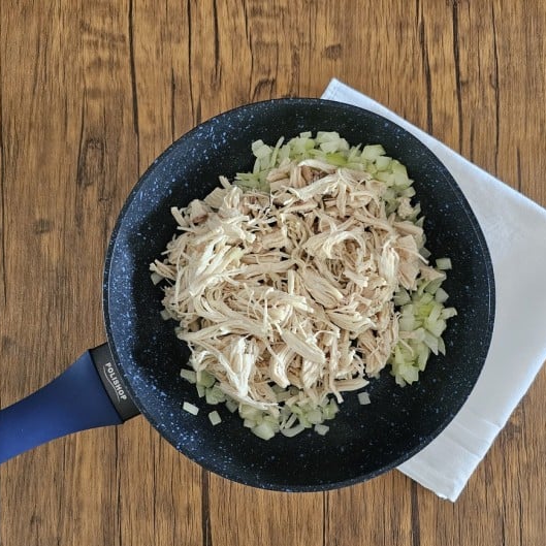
How far into the scene is point (183, 119), counting from the camera (meters)? Number only.
=> 0.707
Please tell me the depth of the white cloth napkin near (517, 304) as seen from the camera. Measure in meters. Number only.
=> 0.688
Camera-to-pile of shredded chicken range (meters)? Number only.
=> 0.625
From the camera, how far is point (89, 274) (meters)? Number only.
=> 0.701
